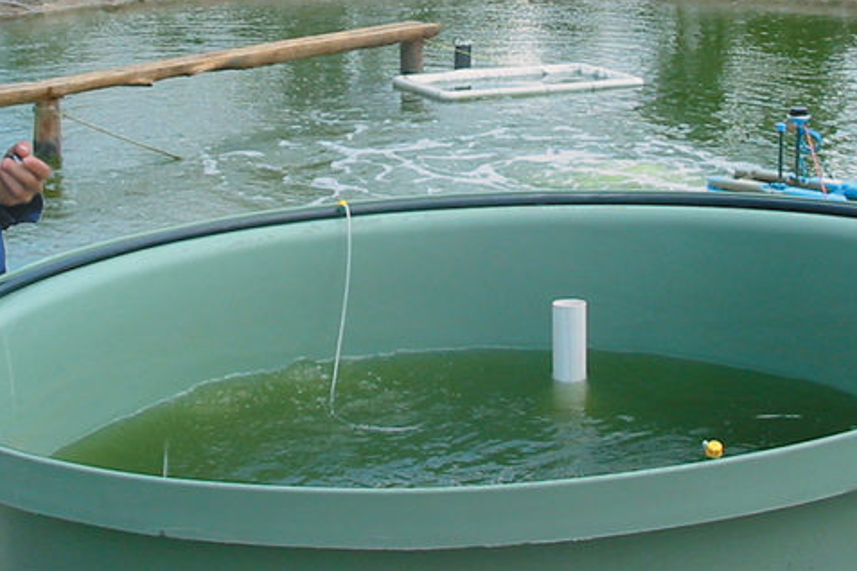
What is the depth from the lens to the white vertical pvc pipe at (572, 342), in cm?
315.6
